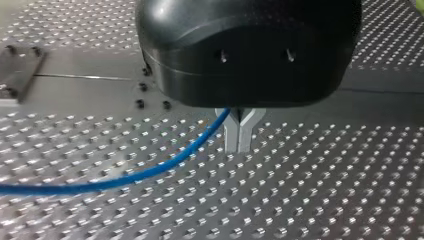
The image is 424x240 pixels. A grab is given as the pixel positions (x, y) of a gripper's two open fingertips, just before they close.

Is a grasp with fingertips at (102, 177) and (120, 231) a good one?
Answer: Yes

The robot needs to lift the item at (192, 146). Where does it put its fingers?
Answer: [[123, 221], [127, 172]]

